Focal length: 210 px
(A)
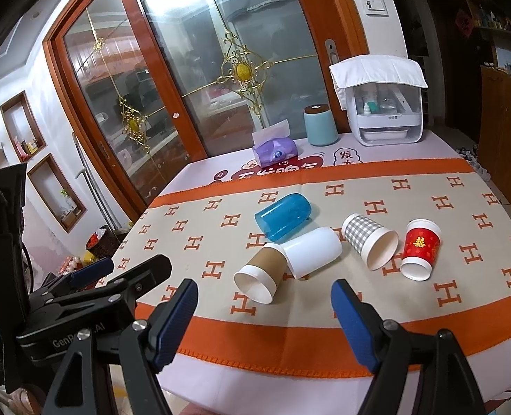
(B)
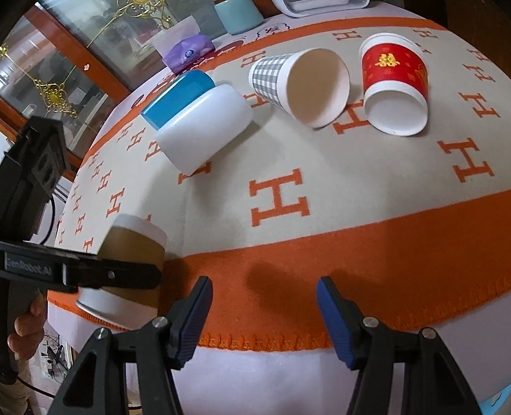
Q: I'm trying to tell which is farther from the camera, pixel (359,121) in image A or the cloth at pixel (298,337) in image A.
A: Pixel (359,121) in image A, by depth.
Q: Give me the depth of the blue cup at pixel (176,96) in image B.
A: The blue cup at pixel (176,96) in image B sits about 9.7 inches away.
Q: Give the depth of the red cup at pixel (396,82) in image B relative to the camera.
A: Depth: 4.1 inches.
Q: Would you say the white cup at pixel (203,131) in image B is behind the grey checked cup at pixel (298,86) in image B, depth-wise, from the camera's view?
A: Yes.
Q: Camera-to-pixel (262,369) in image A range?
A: Around 9.3 inches.
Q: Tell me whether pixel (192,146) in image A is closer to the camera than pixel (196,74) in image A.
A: No.
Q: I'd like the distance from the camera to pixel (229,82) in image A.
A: It's 29.9 inches away.
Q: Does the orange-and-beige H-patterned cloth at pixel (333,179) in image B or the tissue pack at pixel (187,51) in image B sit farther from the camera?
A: It's the tissue pack.
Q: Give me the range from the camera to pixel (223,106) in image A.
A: The camera is 33.0 inches from pixel (223,106) in image A.
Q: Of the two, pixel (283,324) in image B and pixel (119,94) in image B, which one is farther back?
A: Pixel (119,94) in image B is farther.
